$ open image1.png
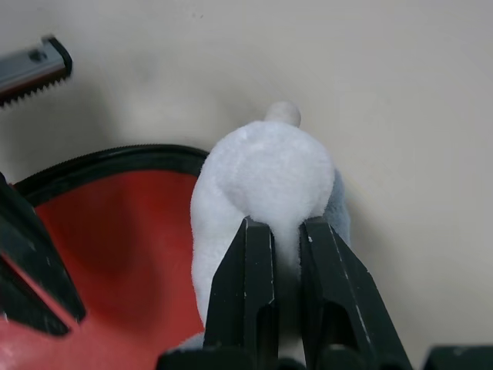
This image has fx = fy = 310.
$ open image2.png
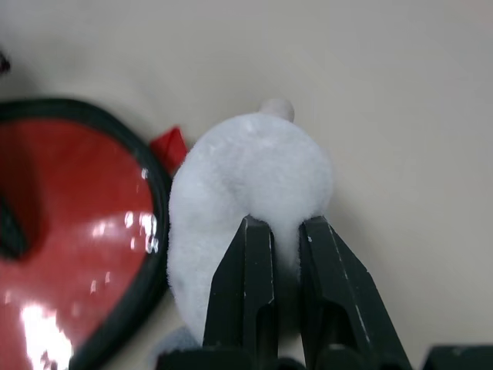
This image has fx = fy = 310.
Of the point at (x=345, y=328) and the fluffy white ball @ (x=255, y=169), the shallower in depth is the point at (x=345, y=328).
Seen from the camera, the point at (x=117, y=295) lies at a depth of 0.160 m.
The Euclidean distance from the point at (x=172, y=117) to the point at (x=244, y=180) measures 0.144 m.
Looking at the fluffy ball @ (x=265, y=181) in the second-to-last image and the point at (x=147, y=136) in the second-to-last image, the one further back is the point at (x=147, y=136) in the second-to-last image.
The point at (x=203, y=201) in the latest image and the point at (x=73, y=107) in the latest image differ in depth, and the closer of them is the point at (x=203, y=201) in the latest image.
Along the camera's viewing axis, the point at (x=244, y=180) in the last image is 0.096 m out.
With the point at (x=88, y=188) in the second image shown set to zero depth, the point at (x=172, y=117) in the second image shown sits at 0.039 m.
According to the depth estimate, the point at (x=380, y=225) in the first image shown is 0.179 m from the camera.
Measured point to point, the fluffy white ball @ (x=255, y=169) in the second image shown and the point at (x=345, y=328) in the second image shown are 0.051 m apart.
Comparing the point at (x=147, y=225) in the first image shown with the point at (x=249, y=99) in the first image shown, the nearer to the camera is the point at (x=147, y=225) in the first image shown.
